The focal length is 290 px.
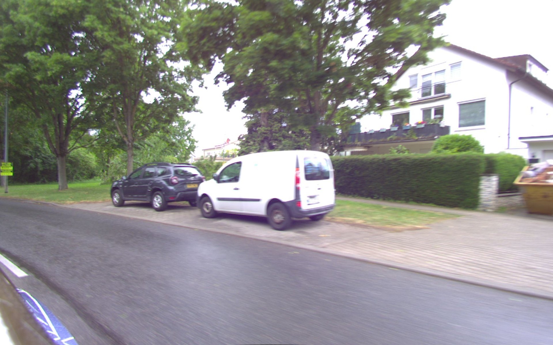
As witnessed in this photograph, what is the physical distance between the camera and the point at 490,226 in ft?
21.8

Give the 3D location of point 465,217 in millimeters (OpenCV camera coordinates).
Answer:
(5280, 1225, 7833)

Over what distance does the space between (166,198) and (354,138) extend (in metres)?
18.7

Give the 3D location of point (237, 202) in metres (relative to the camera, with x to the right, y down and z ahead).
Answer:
(-0.89, 0.78, 7.38)

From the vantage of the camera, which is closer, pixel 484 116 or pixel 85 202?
pixel 85 202

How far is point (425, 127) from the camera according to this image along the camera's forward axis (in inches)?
765

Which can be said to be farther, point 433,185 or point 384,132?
point 384,132

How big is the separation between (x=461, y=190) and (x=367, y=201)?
126 inches

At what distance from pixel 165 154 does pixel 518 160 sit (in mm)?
25401

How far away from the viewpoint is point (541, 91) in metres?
21.2

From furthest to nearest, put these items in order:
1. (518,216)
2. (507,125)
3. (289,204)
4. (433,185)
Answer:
1. (507,125)
2. (433,185)
3. (518,216)
4. (289,204)

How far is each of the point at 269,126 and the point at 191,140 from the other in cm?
5758

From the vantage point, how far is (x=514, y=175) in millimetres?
10422

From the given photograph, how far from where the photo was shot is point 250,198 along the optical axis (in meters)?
7.07

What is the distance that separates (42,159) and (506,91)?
40327 millimetres

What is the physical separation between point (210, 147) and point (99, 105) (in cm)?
5133

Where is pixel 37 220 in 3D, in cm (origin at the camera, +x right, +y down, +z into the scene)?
(-705, 145, 864)

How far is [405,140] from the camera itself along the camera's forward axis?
20.4 meters

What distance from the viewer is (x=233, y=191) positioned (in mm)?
7474

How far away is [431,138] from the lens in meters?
18.9

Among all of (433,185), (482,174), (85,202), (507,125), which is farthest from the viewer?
(507,125)

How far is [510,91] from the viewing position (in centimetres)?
1776

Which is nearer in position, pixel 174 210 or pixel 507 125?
pixel 174 210
